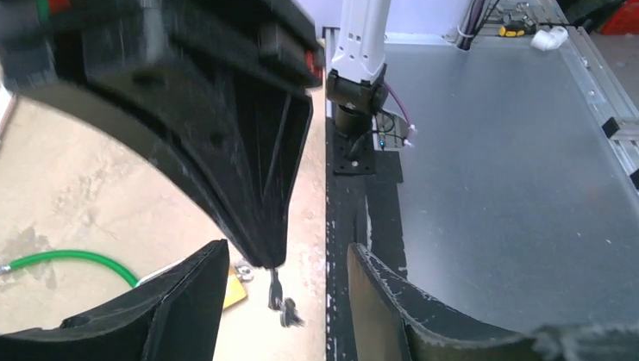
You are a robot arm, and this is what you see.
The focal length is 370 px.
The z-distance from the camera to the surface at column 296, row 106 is 6.4 inches.
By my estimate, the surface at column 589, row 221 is 22.8 inches from the camera.
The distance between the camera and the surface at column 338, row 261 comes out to 20.4 inches.
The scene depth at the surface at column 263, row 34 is 4.8 inches.
